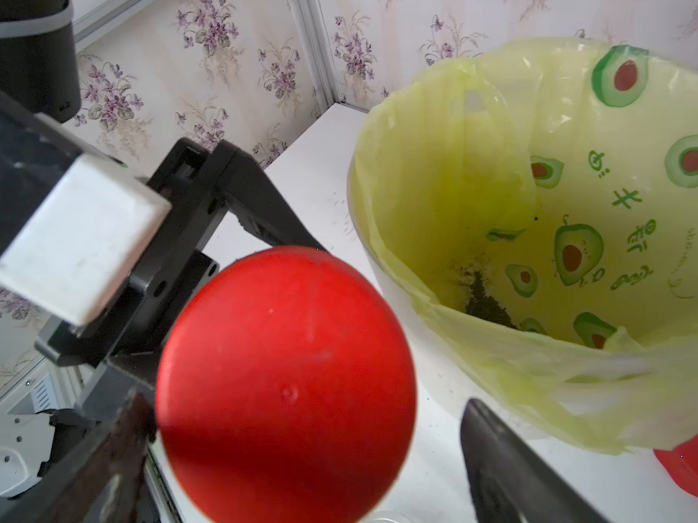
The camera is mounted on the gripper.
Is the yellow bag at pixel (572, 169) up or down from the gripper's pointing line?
To aim directly at the yellow bag at pixel (572, 169), the end effector must shift, in its own frame, down.

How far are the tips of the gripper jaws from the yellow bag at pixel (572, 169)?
The fingertips are 367 mm from the yellow bag at pixel (572, 169).

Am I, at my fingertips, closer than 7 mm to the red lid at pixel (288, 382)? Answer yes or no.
no

